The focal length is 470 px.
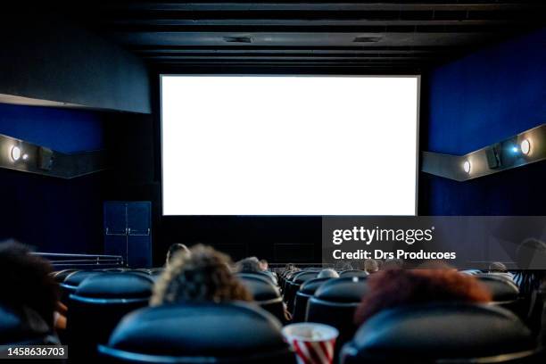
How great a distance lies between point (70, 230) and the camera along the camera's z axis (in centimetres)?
868

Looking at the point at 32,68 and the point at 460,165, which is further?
the point at 460,165

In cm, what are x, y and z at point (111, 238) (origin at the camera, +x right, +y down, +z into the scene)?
(-350, 123, 1020)

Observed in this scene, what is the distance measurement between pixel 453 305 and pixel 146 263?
9.85 m

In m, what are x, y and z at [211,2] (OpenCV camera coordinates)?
(-0.81, -2.39, 6.24)

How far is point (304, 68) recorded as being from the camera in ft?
34.9

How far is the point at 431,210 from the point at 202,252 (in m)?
9.98

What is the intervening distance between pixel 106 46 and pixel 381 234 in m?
6.43

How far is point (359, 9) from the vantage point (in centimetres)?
665

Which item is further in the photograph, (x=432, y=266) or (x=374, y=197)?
(x=374, y=197)

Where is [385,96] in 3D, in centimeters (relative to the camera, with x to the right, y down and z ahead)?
(234, -177, 974)

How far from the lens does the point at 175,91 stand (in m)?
9.94

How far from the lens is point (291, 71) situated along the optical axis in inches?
417

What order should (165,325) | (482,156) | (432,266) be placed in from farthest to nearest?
1. (482,156)
2. (432,266)
3. (165,325)

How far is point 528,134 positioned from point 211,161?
19.2ft

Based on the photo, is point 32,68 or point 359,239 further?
point 359,239

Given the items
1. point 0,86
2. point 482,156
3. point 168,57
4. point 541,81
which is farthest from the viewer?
point 168,57

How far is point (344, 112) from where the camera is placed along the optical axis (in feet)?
31.7

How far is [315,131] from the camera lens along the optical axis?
380 inches

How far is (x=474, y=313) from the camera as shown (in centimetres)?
100

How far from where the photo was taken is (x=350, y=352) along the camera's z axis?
1.02 metres

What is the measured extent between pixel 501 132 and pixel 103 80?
21.5ft

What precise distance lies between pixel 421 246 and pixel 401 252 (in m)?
0.45
